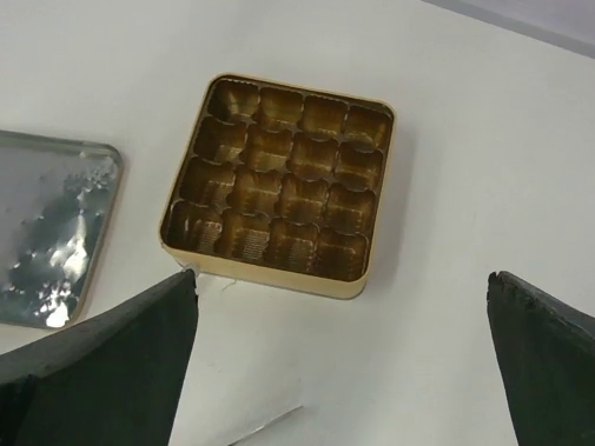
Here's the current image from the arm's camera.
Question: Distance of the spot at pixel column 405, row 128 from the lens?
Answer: The depth is 528 mm.

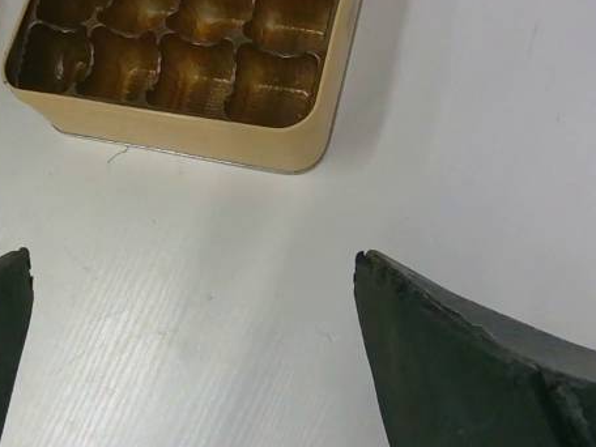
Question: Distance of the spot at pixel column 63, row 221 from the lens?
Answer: The depth is 324 mm.

